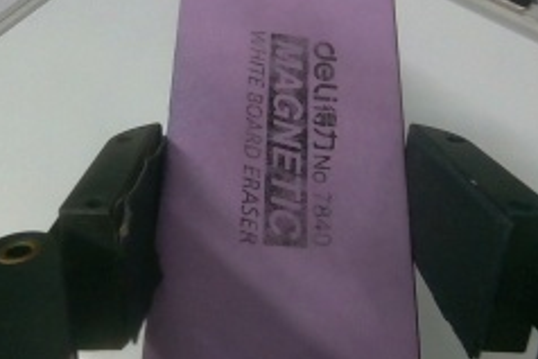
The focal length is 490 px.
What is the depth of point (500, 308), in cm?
7.0
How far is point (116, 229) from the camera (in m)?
0.070
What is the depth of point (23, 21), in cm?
30.3
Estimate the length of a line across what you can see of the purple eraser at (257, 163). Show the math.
True size ≈ 4.4 cm
Edge pixels: (168, 163), (403, 163)
Size in the image = 403 - 168 = 235 px
